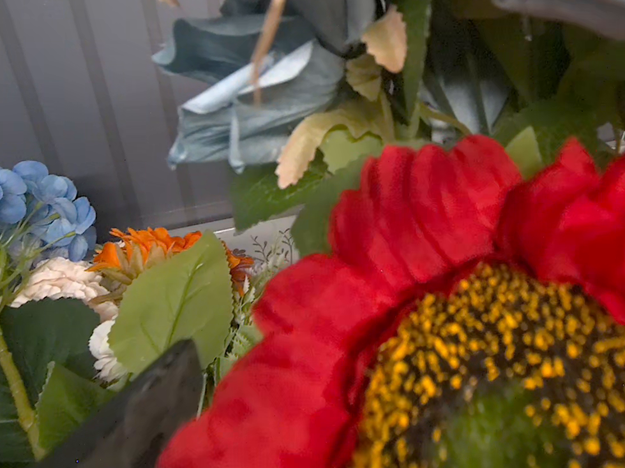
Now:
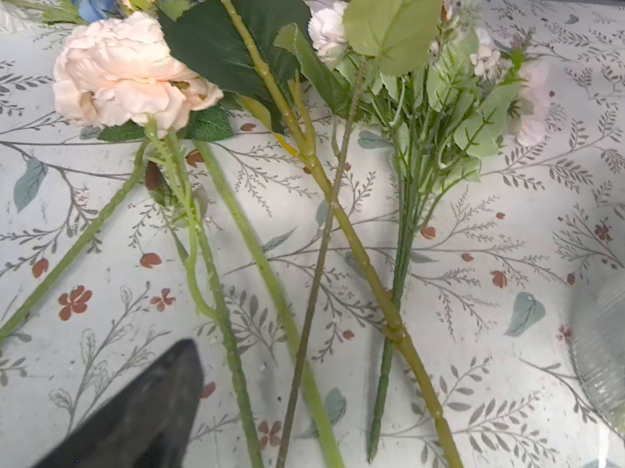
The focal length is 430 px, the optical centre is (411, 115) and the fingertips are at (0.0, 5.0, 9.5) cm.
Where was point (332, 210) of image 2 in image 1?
out of view
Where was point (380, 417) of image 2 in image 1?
out of view
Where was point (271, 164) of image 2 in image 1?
out of view
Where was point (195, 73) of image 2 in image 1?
out of view
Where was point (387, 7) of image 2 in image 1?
[165, 310]
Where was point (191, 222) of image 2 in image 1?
out of view
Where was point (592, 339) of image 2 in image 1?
out of view
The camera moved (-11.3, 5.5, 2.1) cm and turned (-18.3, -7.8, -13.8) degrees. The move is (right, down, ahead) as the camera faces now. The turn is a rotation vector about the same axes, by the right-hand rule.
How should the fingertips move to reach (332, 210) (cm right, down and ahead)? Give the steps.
Match in image 1: out of view, so can't triangulate
Depth by eye ≈ 25.5 cm
Right of the camera ≈ -4.7 cm
Down from the camera ≈ 5.3 cm
Offset = (right, down, depth) - fingertips = (-4.7, 5.3, 25.5) - (0.0, 5.0, 9.5) = (-4.7, 0.3, 16.0) cm
Between the fingers? no
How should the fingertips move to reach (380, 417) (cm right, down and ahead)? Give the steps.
Match in image 1: out of view, so can't triangulate
Depth by eye ≈ 22.1 cm
Right of the camera ≈ -1.6 cm
Down from the camera ≈ 14.6 cm
Offset = (right, down, depth) - fingertips = (-1.6, 14.6, 22.1) - (0.0, 5.0, 9.5) = (-1.6, 9.6, 12.6) cm
Between the fingers? no
